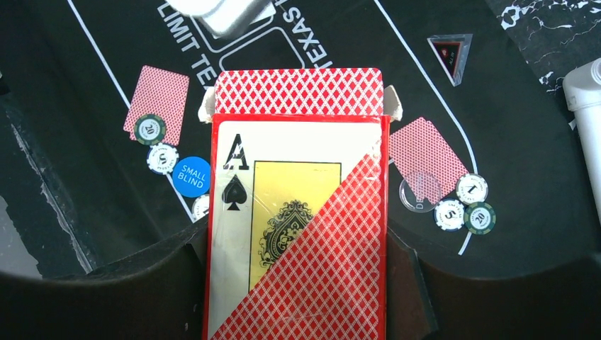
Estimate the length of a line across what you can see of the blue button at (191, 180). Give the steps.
Real size ~ 5.0 cm
Edge pixels: (191, 156), (191, 197)
Size in pixels = 197 - 156 = 41 px
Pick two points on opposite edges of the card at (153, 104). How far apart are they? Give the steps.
Real size ~ 6.8 cm
Edge pixels: (131, 101), (183, 110)
Size in pixels = sqrt((183 - 131)**2 + (110 - 101)**2) = 53 px
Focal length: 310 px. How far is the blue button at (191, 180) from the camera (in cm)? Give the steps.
Distance = focal length * real size / size in pixels = 310 * 5.0 / 41 = 37.8 cm
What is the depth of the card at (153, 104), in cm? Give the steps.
Distance = focal length * real size / size in pixels = 310 * 6.8 / 53 = 39.8 cm
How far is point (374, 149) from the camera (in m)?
0.108
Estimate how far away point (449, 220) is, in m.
0.374
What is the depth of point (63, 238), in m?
0.372
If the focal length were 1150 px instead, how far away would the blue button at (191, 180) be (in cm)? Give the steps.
Distance = focal length * real size / size in pixels = 1150 * 5.0 / 41 = 140.2 cm
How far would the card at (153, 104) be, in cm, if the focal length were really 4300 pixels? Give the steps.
Distance = focal length * real size / size in pixels = 4300 * 6.8 / 53 = 551.7 cm
